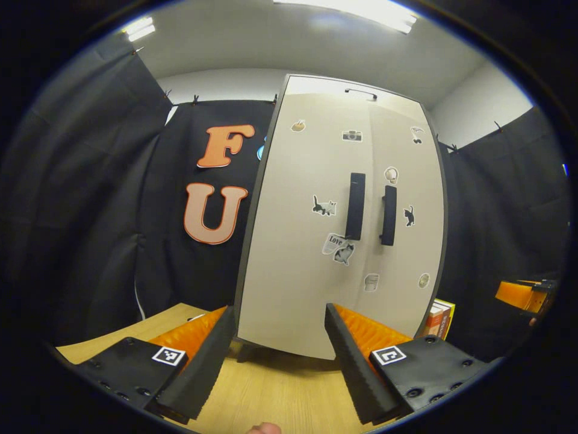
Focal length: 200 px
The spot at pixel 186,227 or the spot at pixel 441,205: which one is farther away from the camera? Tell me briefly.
The spot at pixel 186,227, by depth.
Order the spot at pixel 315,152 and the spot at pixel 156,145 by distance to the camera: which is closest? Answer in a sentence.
The spot at pixel 315,152 is closer to the camera.
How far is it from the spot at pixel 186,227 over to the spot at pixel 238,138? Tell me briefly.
Straight line: 606 mm.
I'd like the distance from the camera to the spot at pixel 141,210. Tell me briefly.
Roughly 767 mm from the viewpoint.
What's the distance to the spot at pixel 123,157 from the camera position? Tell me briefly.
Roughly 609 mm.
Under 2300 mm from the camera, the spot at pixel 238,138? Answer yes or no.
yes
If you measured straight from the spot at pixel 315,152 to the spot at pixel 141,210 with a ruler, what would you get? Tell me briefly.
Somewhere around 888 mm.
